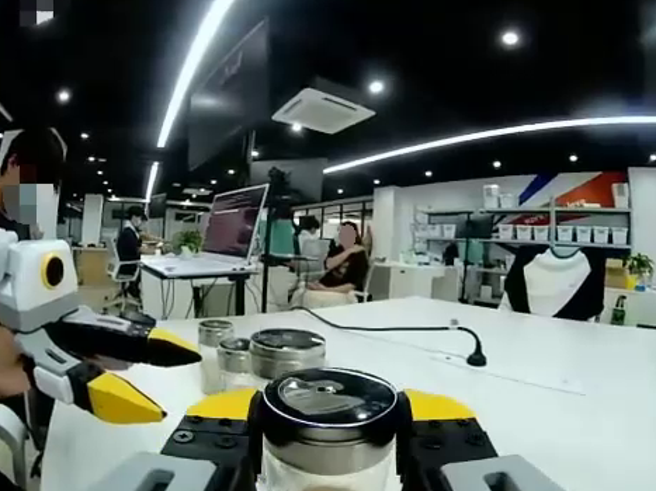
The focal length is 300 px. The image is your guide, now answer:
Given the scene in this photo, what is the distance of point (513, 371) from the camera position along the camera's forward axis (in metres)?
0.395

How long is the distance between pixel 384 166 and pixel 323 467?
19.013 feet

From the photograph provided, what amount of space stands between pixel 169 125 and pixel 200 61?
1.828m

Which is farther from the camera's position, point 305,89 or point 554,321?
point 305,89

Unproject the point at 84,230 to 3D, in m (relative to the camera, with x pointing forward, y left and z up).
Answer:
(4.445, 4.844, 0.366)

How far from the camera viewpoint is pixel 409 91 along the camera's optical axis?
3146 mm

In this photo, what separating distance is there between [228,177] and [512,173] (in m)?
5.328

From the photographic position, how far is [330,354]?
508 millimetres

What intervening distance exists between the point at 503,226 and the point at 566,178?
154.5cm

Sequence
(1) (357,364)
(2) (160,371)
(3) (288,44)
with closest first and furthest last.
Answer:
1. (2) (160,371)
2. (1) (357,364)
3. (3) (288,44)

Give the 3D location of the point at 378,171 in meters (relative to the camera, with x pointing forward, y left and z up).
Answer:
(5.708, -0.997, 1.469)

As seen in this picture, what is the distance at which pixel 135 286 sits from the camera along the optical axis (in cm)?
329.3

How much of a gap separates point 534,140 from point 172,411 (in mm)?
5346

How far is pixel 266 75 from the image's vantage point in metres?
0.692

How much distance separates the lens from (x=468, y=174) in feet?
16.864

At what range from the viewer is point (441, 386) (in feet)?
1.213

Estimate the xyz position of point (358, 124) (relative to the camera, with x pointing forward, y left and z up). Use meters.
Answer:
(4.142, -0.454, 1.813)

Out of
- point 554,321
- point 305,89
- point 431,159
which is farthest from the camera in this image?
point 431,159

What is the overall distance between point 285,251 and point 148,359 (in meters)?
1.853

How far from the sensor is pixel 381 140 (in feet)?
15.422

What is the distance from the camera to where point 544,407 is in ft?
0.869

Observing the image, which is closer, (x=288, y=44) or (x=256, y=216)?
(x=256, y=216)

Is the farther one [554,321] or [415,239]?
[415,239]
